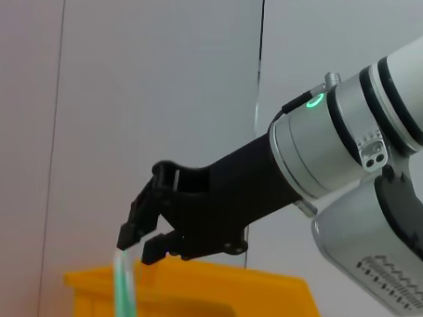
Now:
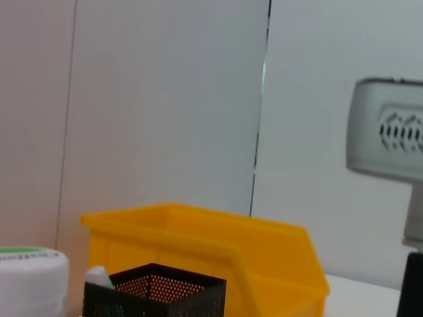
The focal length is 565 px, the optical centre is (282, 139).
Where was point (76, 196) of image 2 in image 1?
[60, 253]
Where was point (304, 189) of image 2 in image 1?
[300, 235]
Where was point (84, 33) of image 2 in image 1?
[68, 81]
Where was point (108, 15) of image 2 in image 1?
[93, 63]
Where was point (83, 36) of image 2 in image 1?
[67, 85]
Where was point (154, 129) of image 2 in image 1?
[143, 179]
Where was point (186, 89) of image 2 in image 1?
[176, 136]
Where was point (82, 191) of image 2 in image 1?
[66, 247]
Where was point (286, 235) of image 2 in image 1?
[284, 288]
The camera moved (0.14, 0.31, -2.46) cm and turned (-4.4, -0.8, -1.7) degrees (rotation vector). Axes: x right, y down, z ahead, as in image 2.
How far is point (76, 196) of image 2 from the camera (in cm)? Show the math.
Same point in image 1: (60, 253)
Lens distortion: small
With the camera's turn undone = (60, 253) rotated by (4.4, 0.8, 1.7) degrees = (69, 202)
Disparity in x = 69 − 76 = -7 px, too small to triangulate
Depth by eye ≈ 61.1 cm
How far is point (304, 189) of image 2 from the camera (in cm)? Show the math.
Same point in image 1: (300, 235)
Lens distortion: small
With the camera's turn undone = (300, 235) rotated by (4.4, 0.8, 1.7) degrees = (305, 191)
Disparity in y = 191 − 189 = 2 px, too small to triangulate
Depth by eye ≈ 91.1 cm
